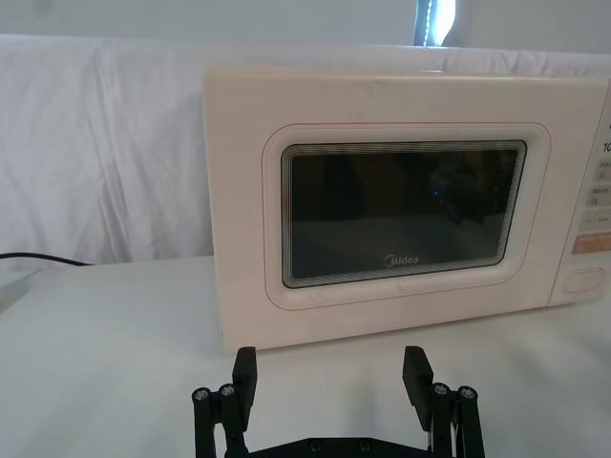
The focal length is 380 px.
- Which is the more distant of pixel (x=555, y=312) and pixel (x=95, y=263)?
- Pixel (x=95, y=263) lies farther out.
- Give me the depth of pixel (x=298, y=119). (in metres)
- The camera is 0.275 metres from pixel (x=298, y=119).
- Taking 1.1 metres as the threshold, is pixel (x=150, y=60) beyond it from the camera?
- no
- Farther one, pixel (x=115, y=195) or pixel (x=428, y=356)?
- Pixel (x=115, y=195) is the more distant one.
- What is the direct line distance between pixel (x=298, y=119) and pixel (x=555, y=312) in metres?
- Around 0.369 metres, point to point.
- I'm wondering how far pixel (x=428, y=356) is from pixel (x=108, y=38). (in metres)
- Around 0.569 metres.
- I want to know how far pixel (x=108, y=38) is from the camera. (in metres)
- 0.517 metres.
